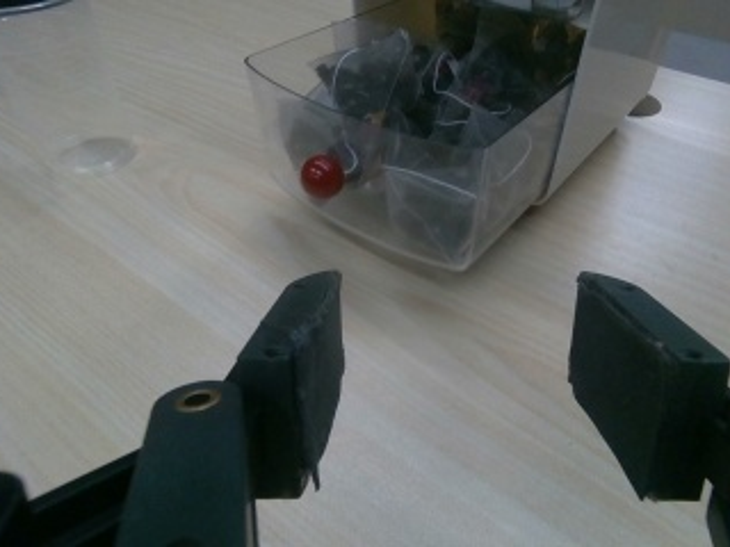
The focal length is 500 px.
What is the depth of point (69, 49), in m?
0.245
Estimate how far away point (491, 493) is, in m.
0.169
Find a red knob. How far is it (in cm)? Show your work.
Pixel: (322, 176)
Edge pixels: (302, 176), (343, 176)
Apparent size = 343 - 302 = 41 px
True size ≈ 1.6 cm
Distance from the camera = focal length × true size / apparent size = 500 × 1.6 / 41 = 19.5 cm
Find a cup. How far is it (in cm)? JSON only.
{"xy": [28, 39], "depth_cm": 23.1}
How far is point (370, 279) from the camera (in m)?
0.238
